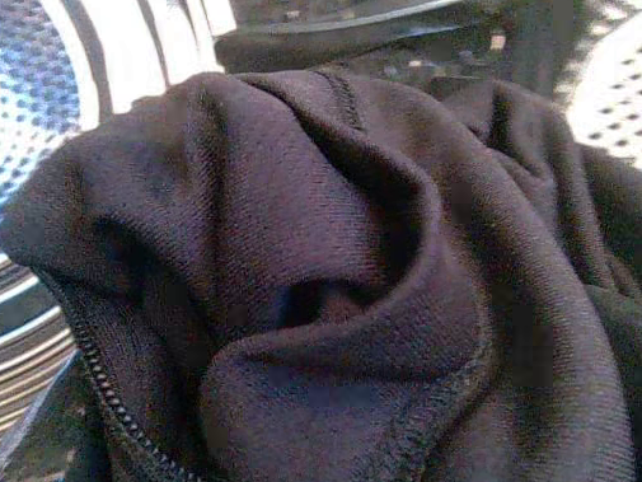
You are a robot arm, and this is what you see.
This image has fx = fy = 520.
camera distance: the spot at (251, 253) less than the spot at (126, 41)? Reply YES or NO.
YES
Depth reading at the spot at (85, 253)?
roughly 66 millimetres
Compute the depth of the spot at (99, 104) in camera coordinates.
roughly 480 millimetres
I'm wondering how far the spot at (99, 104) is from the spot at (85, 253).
roughly 467 millimetres
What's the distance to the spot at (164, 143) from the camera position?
roughly 69 millimetres
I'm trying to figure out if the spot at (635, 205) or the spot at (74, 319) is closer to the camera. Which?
the spot at (74, 319)
